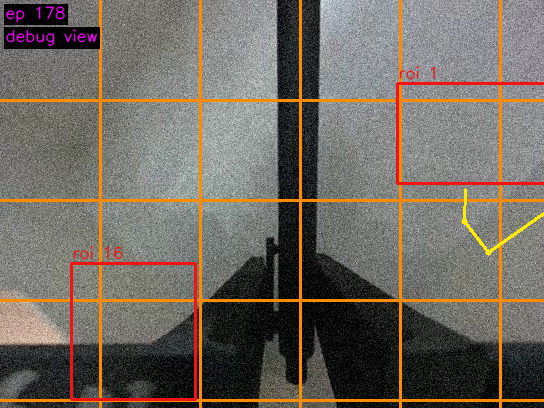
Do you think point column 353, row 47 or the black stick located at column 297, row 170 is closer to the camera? the black stick located at column 297, row 170
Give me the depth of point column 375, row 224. 15.8 cm
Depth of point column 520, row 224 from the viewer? 15.5 cm
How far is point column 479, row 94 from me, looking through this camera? 16.8 cm
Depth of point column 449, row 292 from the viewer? 15.0 cm
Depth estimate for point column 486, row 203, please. 16.3 cm
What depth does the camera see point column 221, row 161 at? 16.0 cm
